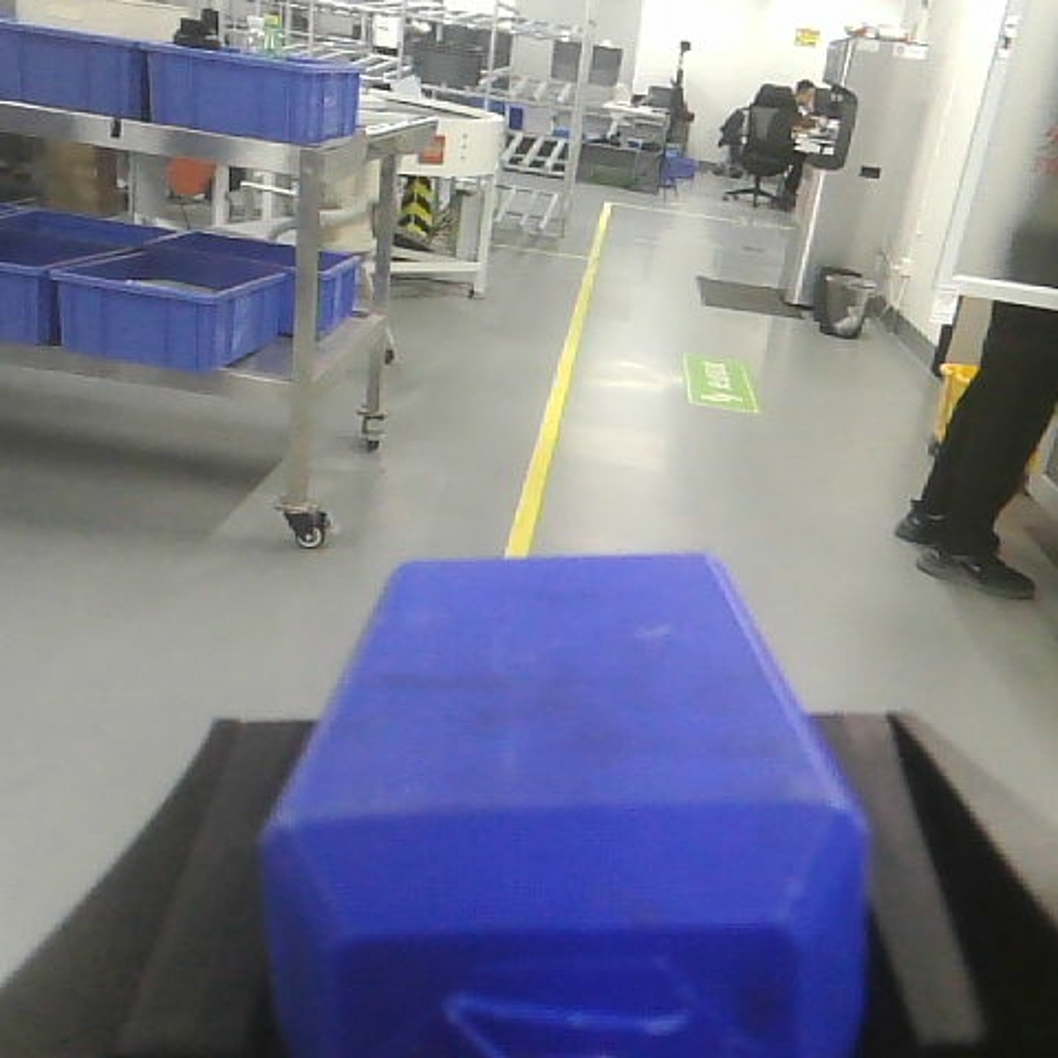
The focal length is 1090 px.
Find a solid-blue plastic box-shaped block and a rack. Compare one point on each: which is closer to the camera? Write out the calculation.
Solid-blue plastic box-shaped block: at (567, 827), depth ≈ 7.3 cm
Rack: at (296, 364), depth ≈ 219.4 cm
Compare the depths: 7.3 < 219.4
Closer to the camera: solid-blue plastic box-shaped block
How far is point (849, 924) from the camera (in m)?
0.074
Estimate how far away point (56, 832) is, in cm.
150.5
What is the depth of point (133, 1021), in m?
0.070
